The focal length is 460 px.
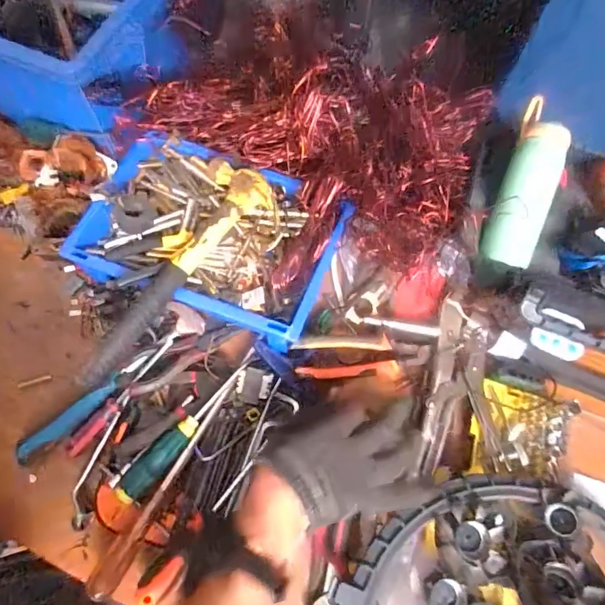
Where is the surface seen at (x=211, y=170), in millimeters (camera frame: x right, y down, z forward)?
(-116, -168, 579)

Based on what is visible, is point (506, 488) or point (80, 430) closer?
point (506, 488)

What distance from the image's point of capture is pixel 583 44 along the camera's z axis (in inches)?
22.42

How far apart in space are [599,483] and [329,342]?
1.215 ft

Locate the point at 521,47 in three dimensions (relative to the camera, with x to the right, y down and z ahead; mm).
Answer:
(294, -342, 610)

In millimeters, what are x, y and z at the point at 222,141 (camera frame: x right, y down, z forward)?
(-109, -219, 620)

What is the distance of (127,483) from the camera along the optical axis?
1.675ft

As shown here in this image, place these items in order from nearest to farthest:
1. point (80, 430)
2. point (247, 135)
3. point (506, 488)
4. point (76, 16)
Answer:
point (506, 488), point (80, 430), point (247, 135), point (76, 16)

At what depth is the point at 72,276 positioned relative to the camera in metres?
0.640

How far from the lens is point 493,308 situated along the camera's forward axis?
58.9 cm

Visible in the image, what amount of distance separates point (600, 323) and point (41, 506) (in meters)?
0.720

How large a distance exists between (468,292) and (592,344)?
17.1 cm

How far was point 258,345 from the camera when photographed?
56.3 centimetres

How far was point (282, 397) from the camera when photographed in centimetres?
56.5

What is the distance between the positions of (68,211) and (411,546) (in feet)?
1.989

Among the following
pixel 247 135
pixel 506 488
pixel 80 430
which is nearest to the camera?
pixel 506 488

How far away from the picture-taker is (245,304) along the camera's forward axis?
522 millimetres

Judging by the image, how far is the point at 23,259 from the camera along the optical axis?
0.660m

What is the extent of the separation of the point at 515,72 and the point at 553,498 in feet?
1.774

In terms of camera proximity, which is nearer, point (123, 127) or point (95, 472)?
point (95, 472)

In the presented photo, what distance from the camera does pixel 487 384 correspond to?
57.3 centimetres

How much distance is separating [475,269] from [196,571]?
466 mm

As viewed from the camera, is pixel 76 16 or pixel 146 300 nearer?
pixel 146 300
